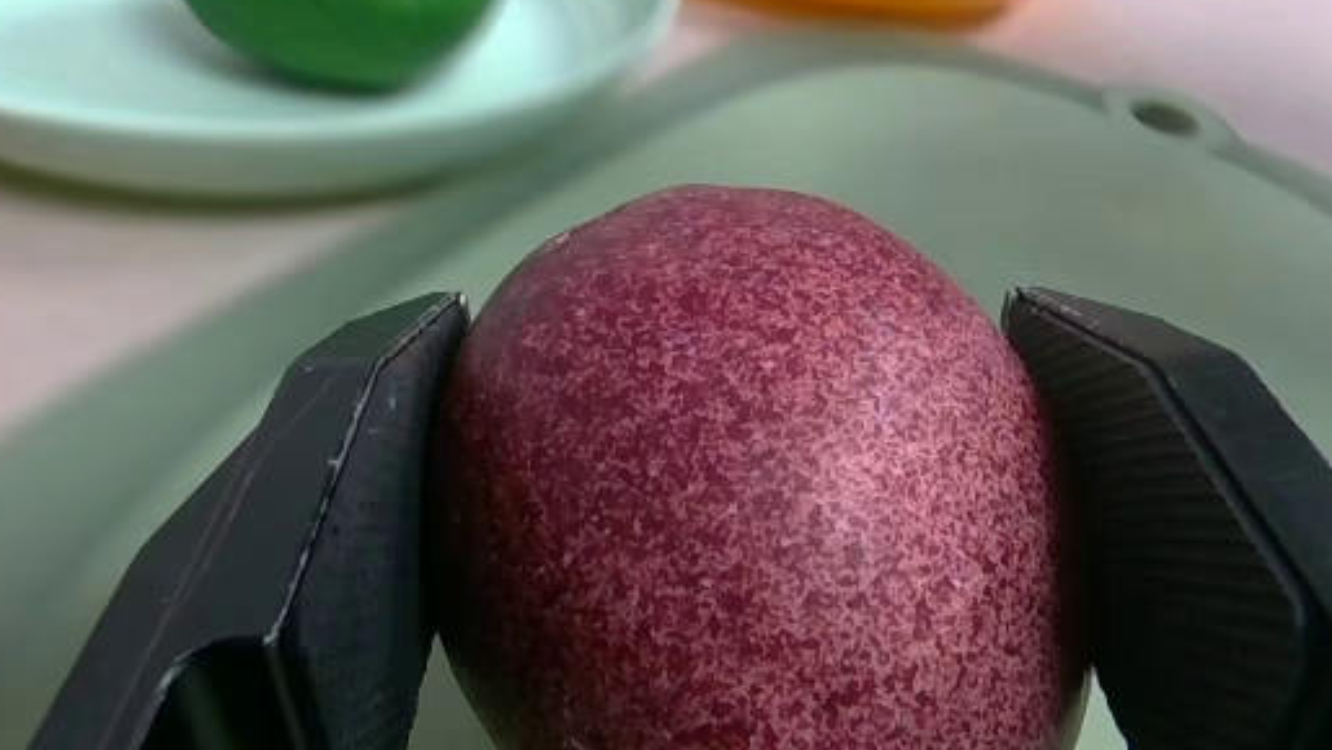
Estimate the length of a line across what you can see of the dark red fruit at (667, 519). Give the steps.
Real size ≈ 4.9 cm
Opposite edges: (435, 519), (1061, 519)
Apparent size = 1061 - 435 = 626 px
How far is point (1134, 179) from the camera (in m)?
0.253
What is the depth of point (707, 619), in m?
0.068
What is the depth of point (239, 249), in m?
0.180
